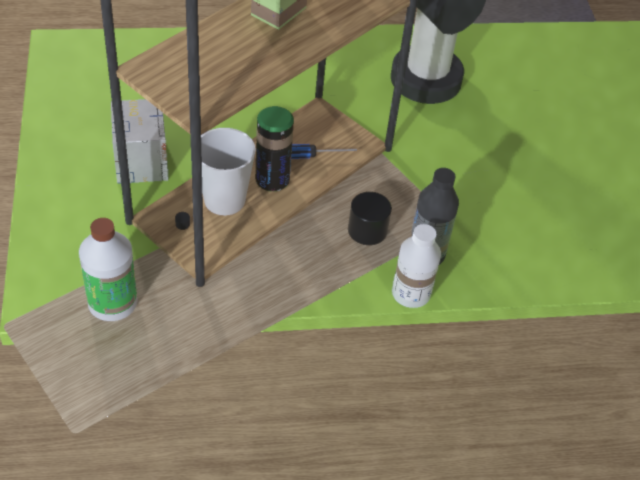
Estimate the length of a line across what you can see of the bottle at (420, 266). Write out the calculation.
Actual span ~ 5.3 cm
Endpoints: (398, 261), (436, 270)
Apparent span = sqrt((436 - 398)**2 + (270 - 261)**2) = 39 px
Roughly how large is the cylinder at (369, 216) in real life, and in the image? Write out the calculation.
Actual span ~ 7.8 cm
Endpoints: (365, 244), (373, 192)
Apparent span = sqrt((373 - 365)**2 + (244 - 192)**2) = 53 px
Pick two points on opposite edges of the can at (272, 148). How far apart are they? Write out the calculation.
Actual span ~ 5.1 cm
Endpoints: (256, 148), (291, 149)
Apparent span = sqrt((291 - 256)**2 + (149 - 148)**2) = 35 px
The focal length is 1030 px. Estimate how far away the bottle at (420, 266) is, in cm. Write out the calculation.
Depth = focal length * actual span / apparent span = 1030 * 5.3 / 39 = 140.0 cm
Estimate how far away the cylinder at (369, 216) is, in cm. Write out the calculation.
Depth = focal length * actual span / apparent span = 1030 * 7.8 / 53 = 151.6 cm
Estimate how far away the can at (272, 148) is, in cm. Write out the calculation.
Depth = focal length * actual span / apparent span = 1030 * 5.1 / 35 = 150.1 cm
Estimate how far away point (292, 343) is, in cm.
253.8
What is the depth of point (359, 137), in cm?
165.7
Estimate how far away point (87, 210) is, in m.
1.53
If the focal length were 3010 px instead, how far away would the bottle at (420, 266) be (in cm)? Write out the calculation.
Depth = focal length * actual span / apparent span = 3010 * 5.3 / 39 = 409.1 cm
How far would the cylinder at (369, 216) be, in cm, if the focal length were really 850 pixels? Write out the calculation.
Depth = focal length * actual span / apparent span = 850 * 7.8 / 53 = 125.1 cm
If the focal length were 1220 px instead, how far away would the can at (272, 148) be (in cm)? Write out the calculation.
Depth = focal length * actual span / apparent span = 1220 * 5.1 / 35 = 177.8 cm
